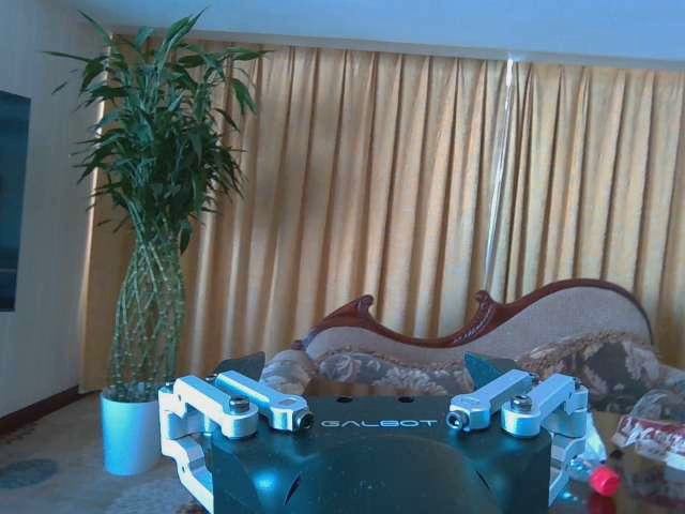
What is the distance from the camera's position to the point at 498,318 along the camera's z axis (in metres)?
2.038

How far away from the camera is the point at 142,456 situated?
74.65 inches

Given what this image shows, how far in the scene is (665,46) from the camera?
84.89 inches

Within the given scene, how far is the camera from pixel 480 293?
2.041 meters

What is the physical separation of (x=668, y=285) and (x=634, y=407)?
1.272 metres

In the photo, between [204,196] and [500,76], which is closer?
[204,196]

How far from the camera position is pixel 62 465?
1.928 m

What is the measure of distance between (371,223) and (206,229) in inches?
40.88

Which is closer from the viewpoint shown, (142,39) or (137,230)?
(142,39)

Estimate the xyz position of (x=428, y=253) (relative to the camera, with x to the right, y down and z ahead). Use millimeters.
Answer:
(511, -57, 2554)

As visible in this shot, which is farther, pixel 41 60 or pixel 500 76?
pixel 500 76

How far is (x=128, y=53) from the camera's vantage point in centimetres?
253.7

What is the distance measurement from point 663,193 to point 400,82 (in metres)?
1.706

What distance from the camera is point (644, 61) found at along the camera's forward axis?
2.396 metres

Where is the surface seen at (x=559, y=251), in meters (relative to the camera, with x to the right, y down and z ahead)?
(1.308, -0.071, 2.553)

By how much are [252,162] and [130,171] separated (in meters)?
0.885

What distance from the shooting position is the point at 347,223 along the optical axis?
260.1cm
